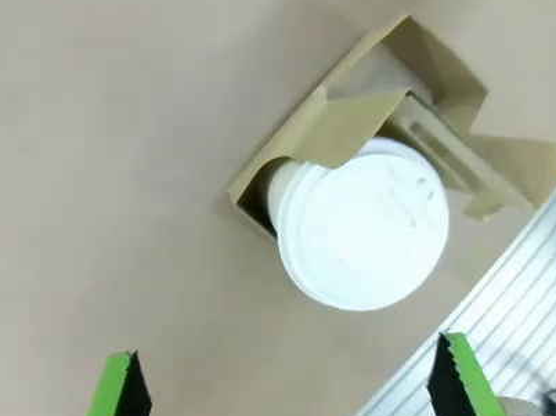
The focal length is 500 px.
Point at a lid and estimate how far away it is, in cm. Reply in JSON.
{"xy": [364, 224], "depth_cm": 24.2}
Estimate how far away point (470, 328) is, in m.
0.619
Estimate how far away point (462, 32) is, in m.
0.408
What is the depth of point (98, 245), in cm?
40.3
